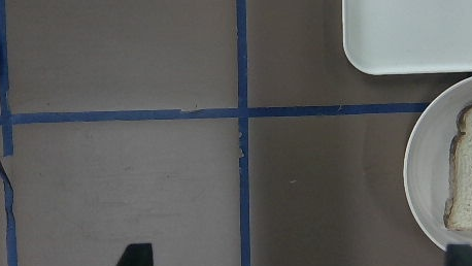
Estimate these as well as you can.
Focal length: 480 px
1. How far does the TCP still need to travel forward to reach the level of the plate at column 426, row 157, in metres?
0.336 m.
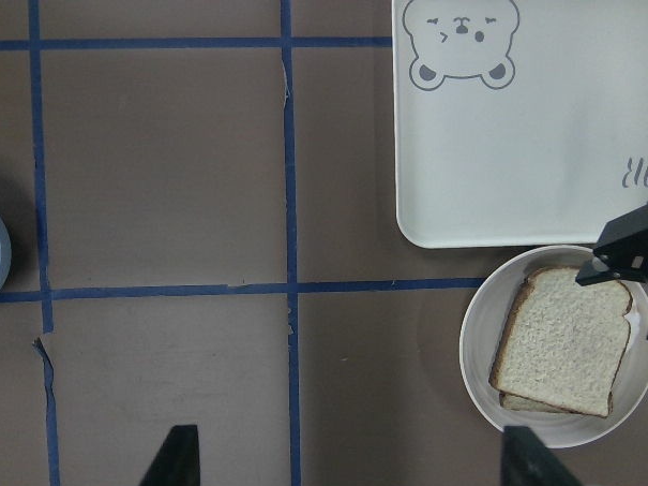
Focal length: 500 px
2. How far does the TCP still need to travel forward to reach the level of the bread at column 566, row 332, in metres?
0.309 m.
